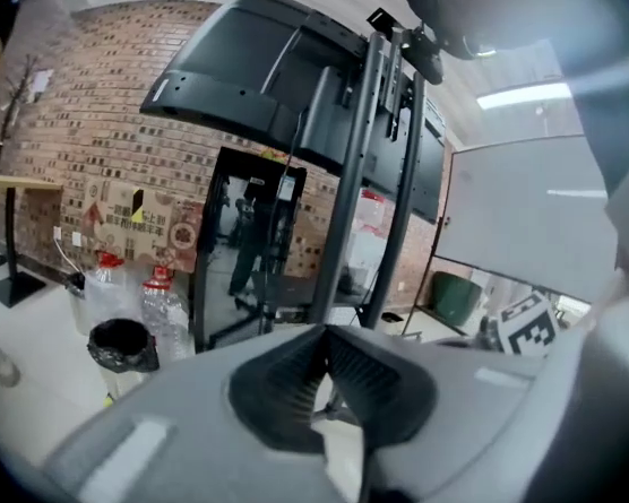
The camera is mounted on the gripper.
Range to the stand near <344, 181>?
32.9 cm
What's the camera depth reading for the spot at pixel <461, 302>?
183.0 cm
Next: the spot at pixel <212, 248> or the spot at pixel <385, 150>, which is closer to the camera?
the spot at pixel <385, 150>
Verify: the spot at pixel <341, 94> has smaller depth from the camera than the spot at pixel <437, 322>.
yes
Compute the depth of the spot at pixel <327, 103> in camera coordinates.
34.6 cm
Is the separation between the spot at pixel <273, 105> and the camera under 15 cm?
no
